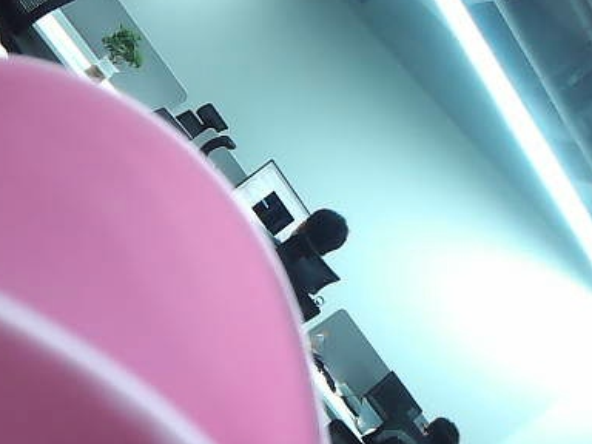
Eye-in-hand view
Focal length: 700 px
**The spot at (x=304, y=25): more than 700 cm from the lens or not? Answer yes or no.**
no

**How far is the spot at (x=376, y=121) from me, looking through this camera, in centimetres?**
approx. 482.5 cm

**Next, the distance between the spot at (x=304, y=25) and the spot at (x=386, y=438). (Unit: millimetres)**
approx. 3502 mm

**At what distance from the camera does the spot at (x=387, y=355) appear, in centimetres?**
approx. 456.6 cm

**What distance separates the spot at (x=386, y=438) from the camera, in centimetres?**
approx. 210.5 cm

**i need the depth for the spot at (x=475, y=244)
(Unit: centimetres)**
approx. 465.9 cm

